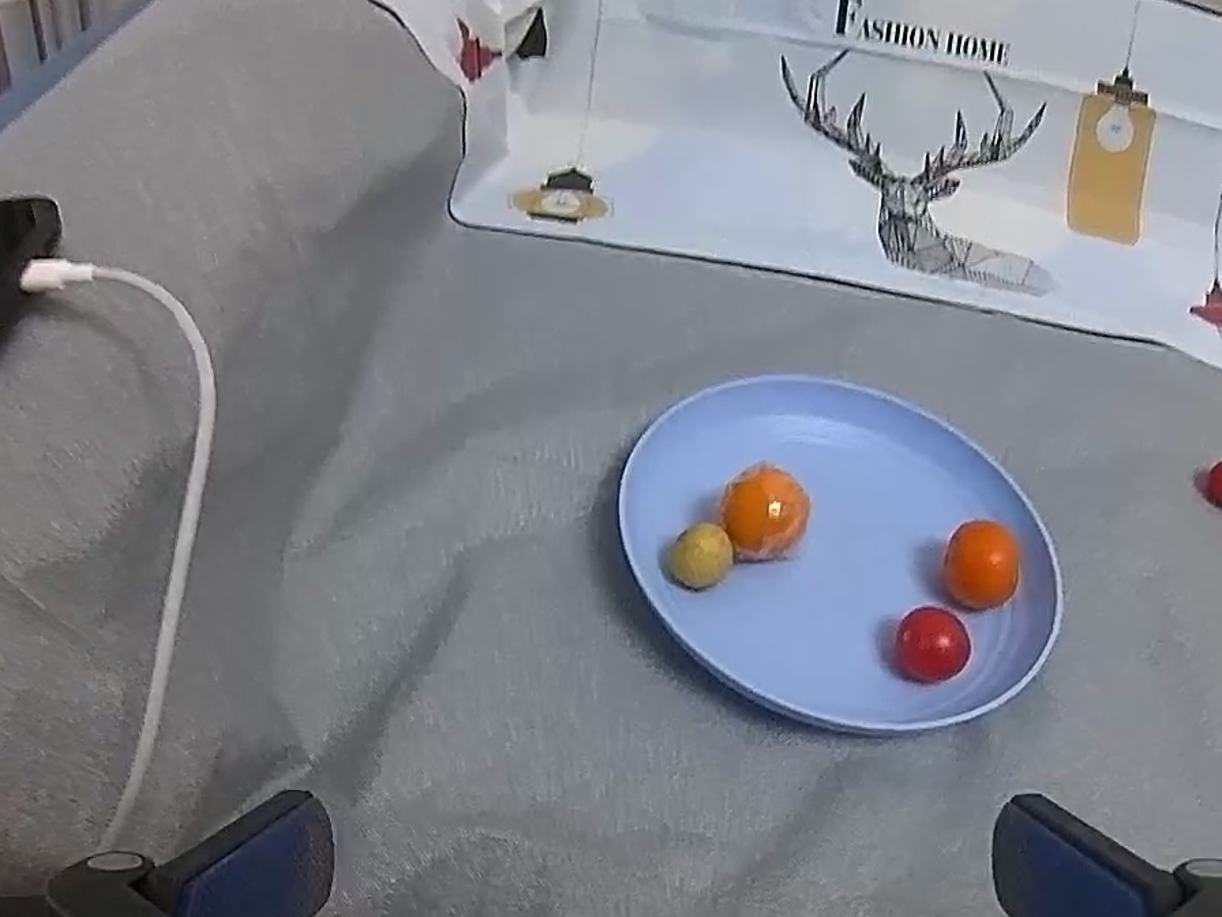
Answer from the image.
Q: The orange @ (763, 511) width?
A. 3.7 centimetres
B. 1.9 centimetres
C. 0.5 centimetres
D. 1.0 centimetres
A: A
Q: dist the blue plate @ (801, 633) to the orange @ (763, 511)?
A. 1.4 centimetres
B. 5.3 centimetres
C. 2.7 centimetres
A: B
